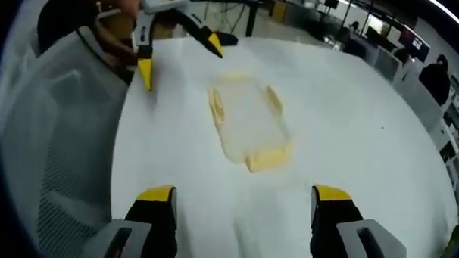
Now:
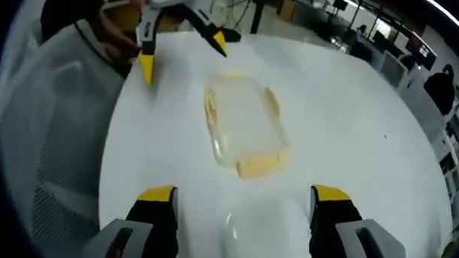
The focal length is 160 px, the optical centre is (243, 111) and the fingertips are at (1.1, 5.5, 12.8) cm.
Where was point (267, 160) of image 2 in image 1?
[273, 154]
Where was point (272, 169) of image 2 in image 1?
[278, 163]
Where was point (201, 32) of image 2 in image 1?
[196, 36]
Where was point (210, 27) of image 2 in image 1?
[204, 30]
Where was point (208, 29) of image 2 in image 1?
[202, 31]
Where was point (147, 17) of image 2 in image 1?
[142, 22]
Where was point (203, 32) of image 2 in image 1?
[197, 36]
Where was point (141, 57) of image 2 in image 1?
[140, 63]
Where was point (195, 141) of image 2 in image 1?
[203, 140]
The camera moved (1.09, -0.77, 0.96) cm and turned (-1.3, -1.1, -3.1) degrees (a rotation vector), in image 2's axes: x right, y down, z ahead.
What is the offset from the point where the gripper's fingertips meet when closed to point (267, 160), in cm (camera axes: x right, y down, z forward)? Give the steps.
In image 1: (273, 154)
Lens distortion: small
With the camera's turn undone = (273, 154) rotated by (1.3, 1.1, 3.1) degrees = (274, 152)
Disparity in y = 152 − 160 = -8 px, too small to triangulate
Estimated depth ≈ 20.3 cm
Right of the camera ≈ 3.2 cm
Down from the camera ≈ 6.4 cm
From the fingertips = (right, down, depth) − fingertips = (3.2, 6.4, 20.3) − (1.1, 5.5, 12.8) = (2.1, 0.9, 7.5) cm
Between the fingers? no
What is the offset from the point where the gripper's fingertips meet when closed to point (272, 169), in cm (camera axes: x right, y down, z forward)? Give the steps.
In image 1: (278, 163)
Lens distortion: small
With the camera's turn undone = (278, 163) rotated by (1.3, 1.1, 3.1) degrees = (278, 161)
Disparity in y = 161 − 169 = -8 px, too small to triangulate
Estimated depth ≈ 19.7 cm
Right of the camera ≈ 3.8 cm
Down from the camera ≈ 7.6 cm
From the fingertips = (right, down, depth) − fingertips = (3.8, 7.6, 19.7) − (1.1, 5.5, 12.8) = (2.7, 2.1, 6.9) cm
Between the fingers? no
